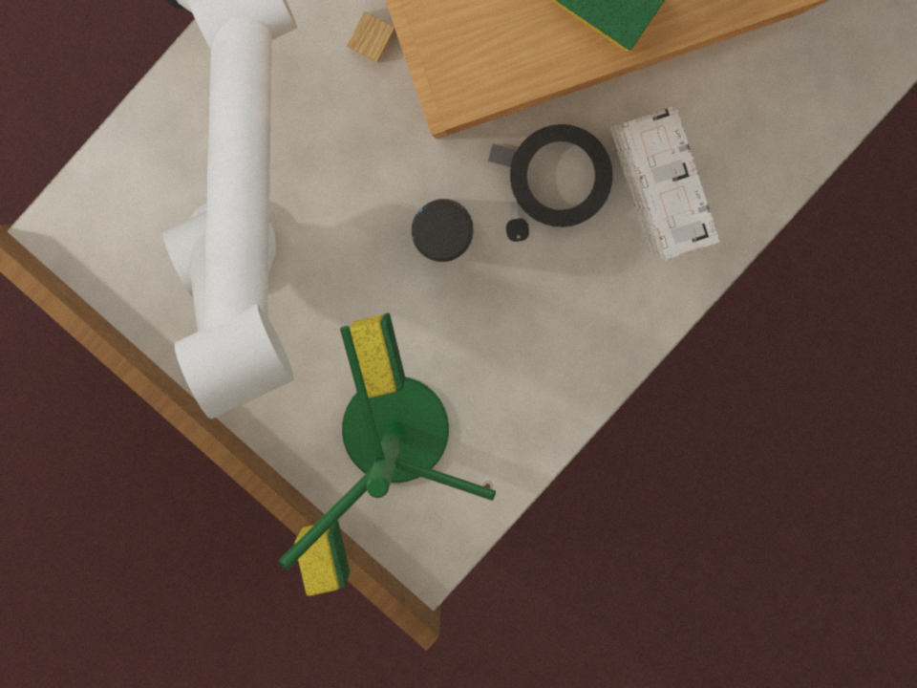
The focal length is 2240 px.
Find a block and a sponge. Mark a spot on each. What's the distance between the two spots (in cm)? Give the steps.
Block: at (371, 36), depth: about 246.9 cm
Sponge: at (325, 562), depth: about 227.3 cm
Gap across the image: about 56.0 cm
Depth gap = 246.9 - 227.3 = 19.6 cm
Total distance = sqrt(gap across the image^2 + depth gap^2) = sqrt(56.0^2 + 19.6^2) = 59.3 cm
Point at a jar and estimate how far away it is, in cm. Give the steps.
Pixel: (442, 230)
Edges: (411, 230), (473, 230)
Size in pixels = 473 - 411 = 62 px
True size: about 6.6 cm
Depth = focal length * true size / size in pixels = 2240 * 6.6 / 62 = 238.5 cm
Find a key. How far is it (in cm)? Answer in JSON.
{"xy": [517, 225], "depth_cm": 250.5}
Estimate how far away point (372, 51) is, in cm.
247.0
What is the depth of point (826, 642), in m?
3.288
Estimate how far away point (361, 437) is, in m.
2.514
